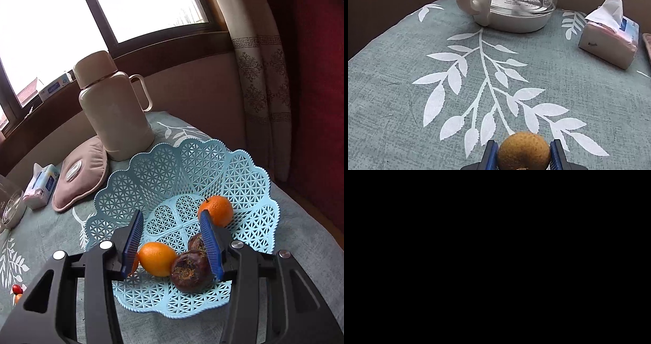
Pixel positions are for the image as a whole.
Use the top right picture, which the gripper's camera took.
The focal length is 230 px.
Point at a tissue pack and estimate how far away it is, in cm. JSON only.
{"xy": [610, 38], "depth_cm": 32.9}
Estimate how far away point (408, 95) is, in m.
0.205
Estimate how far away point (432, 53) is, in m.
0.260
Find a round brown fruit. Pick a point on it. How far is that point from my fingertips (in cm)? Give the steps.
Where the fingertips would meet: at (523, 147), depth ≈ 13.1 cm
Round brown fruit: at (523, 157), depth ≈ 10.5 cm
Ahead = object depth - fingertip depth = 10.5 - 13.1 = -2.6 cm
Right of the fingertips ≈ 0.0 cm
Down from the fingertips ≈ -0.2 cm
Distance = √(ahead² + right² + down²) = √((-2.6)² + 0.0² + (-0.2)²) = 2.6 cm
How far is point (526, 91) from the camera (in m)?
0.250
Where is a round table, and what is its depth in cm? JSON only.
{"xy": [359, 126], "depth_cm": 16.4}
